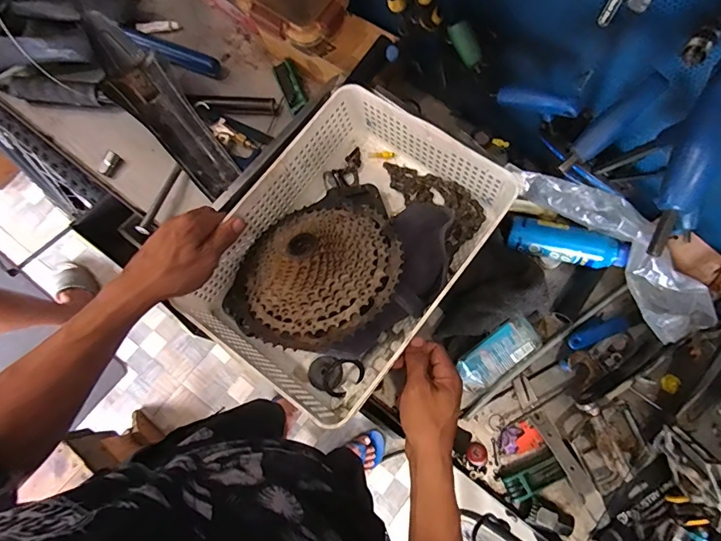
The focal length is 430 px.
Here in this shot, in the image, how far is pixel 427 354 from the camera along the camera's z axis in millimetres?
480

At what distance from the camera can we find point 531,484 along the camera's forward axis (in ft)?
1.704

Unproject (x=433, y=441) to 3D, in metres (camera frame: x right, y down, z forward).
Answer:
(0.073, 0.171, 0.419)

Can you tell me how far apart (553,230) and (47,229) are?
1659 mm

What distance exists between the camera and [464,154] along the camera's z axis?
482 mm

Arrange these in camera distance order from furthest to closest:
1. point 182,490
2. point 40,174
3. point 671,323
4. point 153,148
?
point 40,174 → point 153,148 → point 671,323 → point 182,490

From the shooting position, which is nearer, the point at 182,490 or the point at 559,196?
the point at 182,490

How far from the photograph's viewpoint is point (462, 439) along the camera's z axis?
1.817 feet

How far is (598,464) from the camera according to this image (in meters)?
0.536

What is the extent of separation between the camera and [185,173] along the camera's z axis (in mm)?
656

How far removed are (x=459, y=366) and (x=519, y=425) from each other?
0.111m

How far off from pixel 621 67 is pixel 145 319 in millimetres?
1445

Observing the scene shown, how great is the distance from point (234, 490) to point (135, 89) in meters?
0.583

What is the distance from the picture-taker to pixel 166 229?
0.446 meters

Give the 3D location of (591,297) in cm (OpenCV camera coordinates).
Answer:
(33.5, 3.9, 60.4)

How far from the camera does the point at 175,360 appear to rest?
1423 millimetres

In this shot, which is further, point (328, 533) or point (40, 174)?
point (40, 174)

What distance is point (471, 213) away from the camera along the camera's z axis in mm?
521

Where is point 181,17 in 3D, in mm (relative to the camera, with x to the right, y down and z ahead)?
(-292, -415, 735)

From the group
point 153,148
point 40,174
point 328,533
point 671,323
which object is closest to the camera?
point 328,533

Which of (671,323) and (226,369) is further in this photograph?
(226,369)

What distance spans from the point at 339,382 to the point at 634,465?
38.2 centimetres

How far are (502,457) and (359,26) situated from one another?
0.617 metres
